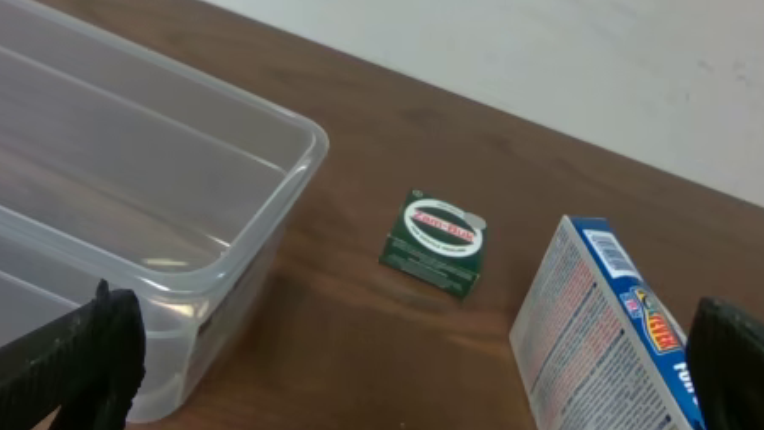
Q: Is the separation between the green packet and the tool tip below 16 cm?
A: nope
